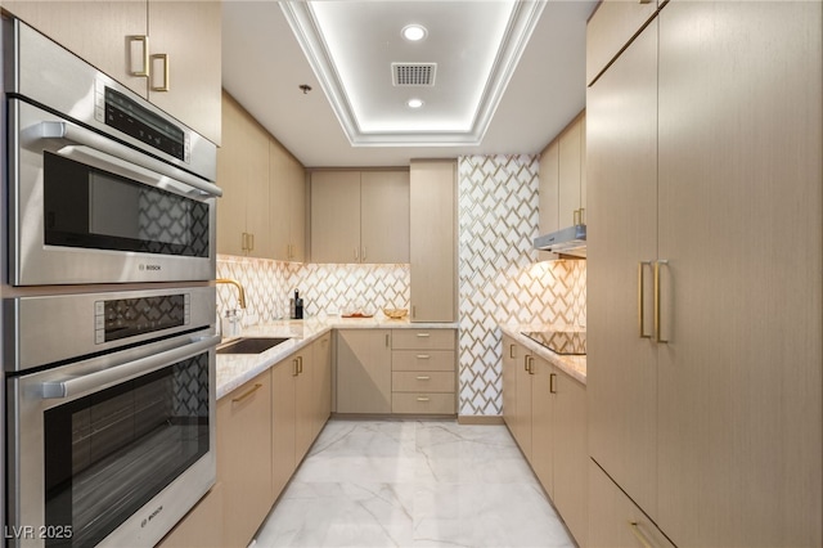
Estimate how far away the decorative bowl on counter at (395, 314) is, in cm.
389.5
